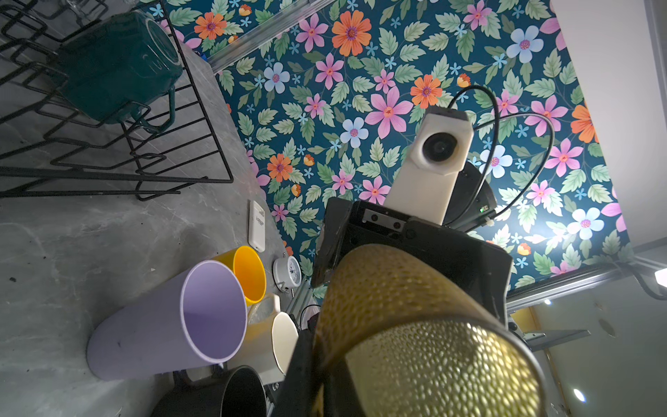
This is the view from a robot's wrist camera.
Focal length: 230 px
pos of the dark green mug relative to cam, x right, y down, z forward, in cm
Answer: (-21.6, -14.9, 25.3)
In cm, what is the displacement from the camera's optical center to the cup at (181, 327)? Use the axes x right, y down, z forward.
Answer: (-10.6, 8.4, 17.8)
